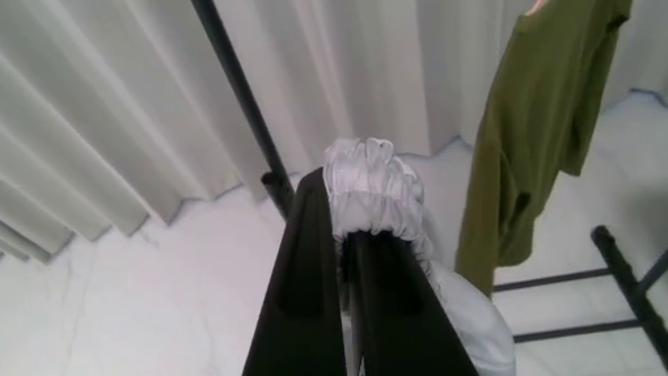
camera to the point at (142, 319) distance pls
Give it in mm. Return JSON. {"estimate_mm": 1338}
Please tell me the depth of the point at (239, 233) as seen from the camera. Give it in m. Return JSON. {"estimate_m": 1.475}
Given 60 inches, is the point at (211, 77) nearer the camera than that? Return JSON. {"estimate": true}
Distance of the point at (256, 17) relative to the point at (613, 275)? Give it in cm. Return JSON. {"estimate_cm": 115.3}
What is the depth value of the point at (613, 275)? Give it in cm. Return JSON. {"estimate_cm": 117.0}
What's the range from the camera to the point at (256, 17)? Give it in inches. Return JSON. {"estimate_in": 42.1}
